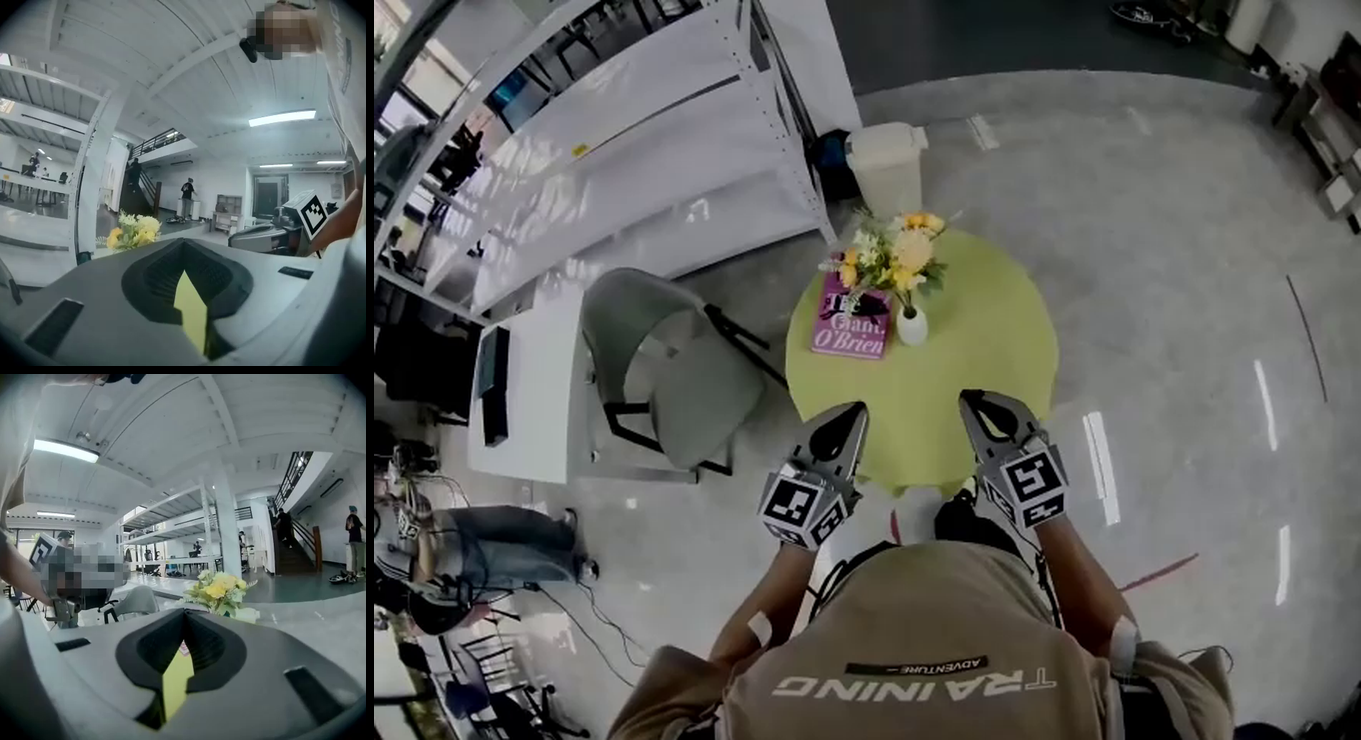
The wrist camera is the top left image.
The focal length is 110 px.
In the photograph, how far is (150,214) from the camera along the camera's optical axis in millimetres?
3803

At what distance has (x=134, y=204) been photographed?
3965 millimetres

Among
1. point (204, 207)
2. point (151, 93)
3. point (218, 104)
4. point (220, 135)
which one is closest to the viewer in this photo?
point (151, 93)

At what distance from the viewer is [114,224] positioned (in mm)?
2157

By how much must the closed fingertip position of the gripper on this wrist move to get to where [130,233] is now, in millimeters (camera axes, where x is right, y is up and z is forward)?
(-163, -94, 169)

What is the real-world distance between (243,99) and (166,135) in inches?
160.55

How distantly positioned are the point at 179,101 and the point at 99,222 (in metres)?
3.145

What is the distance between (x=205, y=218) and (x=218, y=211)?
63.4 centimetres

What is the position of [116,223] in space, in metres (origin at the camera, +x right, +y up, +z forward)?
(-1.606, -0.972, 2.283)

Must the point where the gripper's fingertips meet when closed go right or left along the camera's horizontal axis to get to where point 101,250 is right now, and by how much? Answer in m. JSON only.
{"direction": "left", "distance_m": 0.978}

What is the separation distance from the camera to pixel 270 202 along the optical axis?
507.4 cm

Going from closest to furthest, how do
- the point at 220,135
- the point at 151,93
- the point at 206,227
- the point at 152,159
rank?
1. the point at 151,93
2. the point at 220,135
3. the point at 206,227
4. the point at 152,159

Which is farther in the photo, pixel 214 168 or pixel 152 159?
pixel 152 159

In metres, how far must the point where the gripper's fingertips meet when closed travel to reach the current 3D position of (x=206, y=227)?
3.634

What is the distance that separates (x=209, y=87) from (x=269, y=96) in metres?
1.097

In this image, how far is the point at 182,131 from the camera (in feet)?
7.996

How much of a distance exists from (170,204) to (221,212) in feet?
8.356

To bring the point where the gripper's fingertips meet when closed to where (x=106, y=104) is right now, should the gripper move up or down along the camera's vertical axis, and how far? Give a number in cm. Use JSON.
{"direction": "up", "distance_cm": 111.9}

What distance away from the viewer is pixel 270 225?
0.613 feet

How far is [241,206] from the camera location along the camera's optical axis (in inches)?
126.77

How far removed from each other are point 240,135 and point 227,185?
1.778 metres

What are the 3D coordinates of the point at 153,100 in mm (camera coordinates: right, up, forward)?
(-571, 1563, 1711)

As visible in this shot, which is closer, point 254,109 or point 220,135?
point 254,109

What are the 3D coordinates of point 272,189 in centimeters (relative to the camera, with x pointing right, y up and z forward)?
(510.0, -40.6, 512.0)

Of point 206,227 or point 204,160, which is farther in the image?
point 204,160

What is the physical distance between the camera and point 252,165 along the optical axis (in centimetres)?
394.4

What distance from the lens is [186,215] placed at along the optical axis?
4261mm
